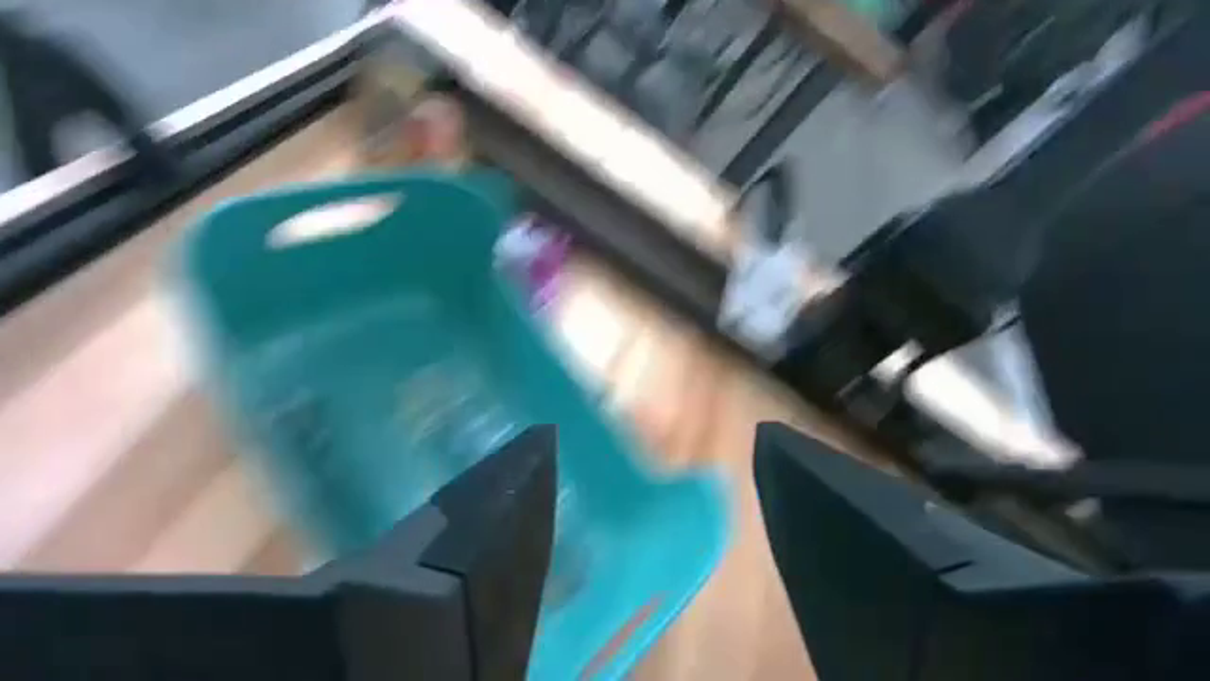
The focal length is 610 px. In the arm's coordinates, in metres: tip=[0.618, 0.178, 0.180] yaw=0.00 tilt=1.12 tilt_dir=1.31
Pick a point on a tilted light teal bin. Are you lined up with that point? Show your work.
Tilted light teal bin: at (380, 400)
Going straight down, the gripper lands at: (415, 672)
Error right in the image ~ -0.040 m
Error up in the image ~ 0.106 m
Image right, in the arm's axes = (cos(yaw), sin(yaw)) = (cos(0.00), sin(0.00)) = (1.000, 0.000)
Image up, in the arm's axes = (-sin(yaw), cos(yaw)) = (0.000, 1.000)
Move = error right * image right + error up * image up = -0.040 * (1.000, 0.000) + 0.106 * (0.000, 1.000) = (-0.040, 0.106) m
New position = tip + move = (0.618, 0.178) + (-0.040, 0.106) = (0.578, 0.284) m
Distance to move = sqrt((-0.040)**2 + 0.106**2) = 0.113 m
Lined up (within 0.02 m)? 0.113 >= 0.02, so no
